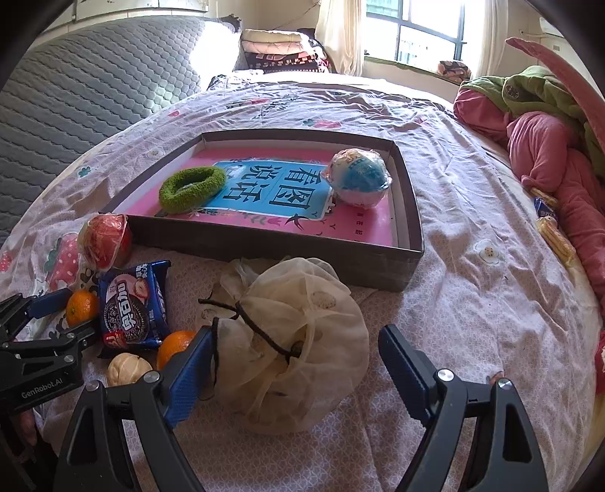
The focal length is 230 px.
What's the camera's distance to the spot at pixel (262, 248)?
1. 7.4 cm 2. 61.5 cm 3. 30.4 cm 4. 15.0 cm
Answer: 4
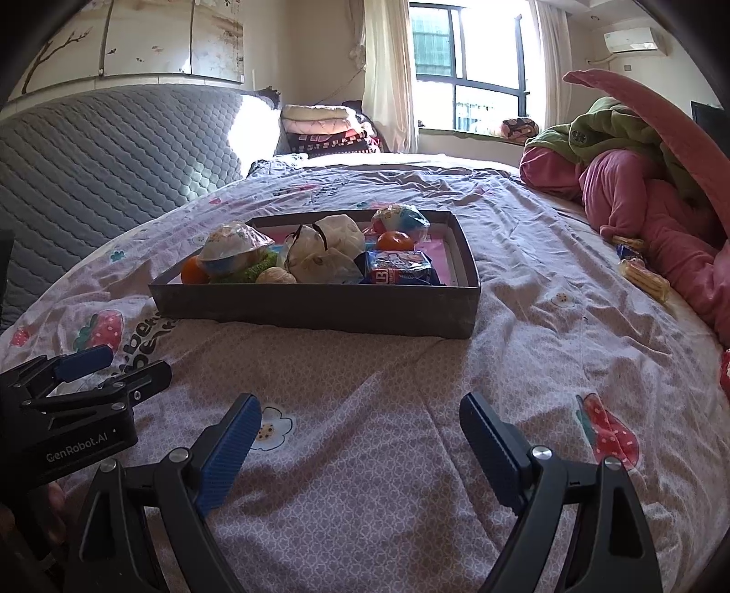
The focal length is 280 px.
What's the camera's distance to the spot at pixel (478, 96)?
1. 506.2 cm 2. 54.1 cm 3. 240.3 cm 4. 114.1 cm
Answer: 3
